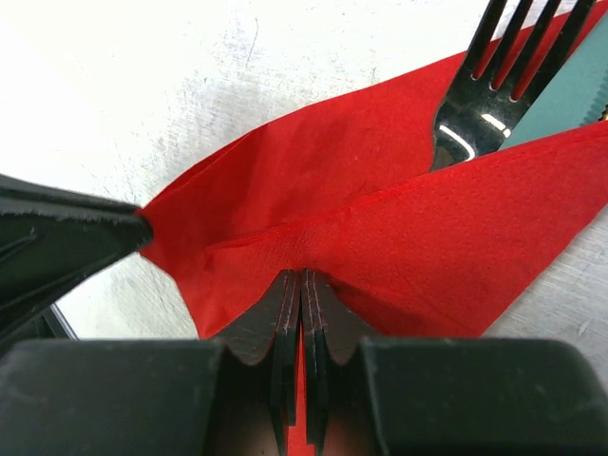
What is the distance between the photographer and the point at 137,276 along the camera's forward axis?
0.269 metres

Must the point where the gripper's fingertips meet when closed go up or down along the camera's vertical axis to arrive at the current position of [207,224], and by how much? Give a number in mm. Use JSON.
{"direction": "up", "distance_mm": 20}

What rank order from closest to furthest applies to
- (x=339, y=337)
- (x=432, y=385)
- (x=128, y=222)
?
(x=432, y=385) → (x=339, y=337) → (x=128, y=222)

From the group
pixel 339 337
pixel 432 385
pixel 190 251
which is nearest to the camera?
pixel 432 385

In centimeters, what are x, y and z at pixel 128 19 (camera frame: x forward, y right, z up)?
(23.6, -11.1, 13.2)

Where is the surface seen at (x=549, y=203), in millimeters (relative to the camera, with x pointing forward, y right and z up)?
(92, 62, 6)

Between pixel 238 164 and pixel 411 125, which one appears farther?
pixel 238 164

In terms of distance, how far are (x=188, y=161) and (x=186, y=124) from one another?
2.0 cm

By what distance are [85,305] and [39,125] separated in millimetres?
194

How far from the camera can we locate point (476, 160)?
0.101m

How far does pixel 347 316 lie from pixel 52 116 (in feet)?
1.257

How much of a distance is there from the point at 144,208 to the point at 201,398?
0.133 metres

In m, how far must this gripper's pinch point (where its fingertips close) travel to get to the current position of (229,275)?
0.041

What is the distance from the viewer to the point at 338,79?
137mm

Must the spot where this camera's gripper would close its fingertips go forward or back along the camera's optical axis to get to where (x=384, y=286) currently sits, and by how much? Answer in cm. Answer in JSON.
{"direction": "back", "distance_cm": 2.7}

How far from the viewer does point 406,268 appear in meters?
0.116

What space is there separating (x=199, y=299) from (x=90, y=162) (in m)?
0.186

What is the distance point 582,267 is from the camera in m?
0.095

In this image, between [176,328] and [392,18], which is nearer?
[392,18]

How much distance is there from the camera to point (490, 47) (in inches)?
3.98

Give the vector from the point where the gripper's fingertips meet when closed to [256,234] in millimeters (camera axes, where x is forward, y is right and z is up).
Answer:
(13, -17, 16)

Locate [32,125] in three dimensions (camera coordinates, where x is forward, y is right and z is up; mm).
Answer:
(400, -291, 109)

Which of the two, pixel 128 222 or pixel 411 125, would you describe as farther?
pixel 128 222

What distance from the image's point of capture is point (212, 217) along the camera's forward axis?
0.545 ft

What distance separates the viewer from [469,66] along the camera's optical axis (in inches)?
4.07

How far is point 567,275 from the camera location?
97mm

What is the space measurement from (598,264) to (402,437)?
0.304 ft
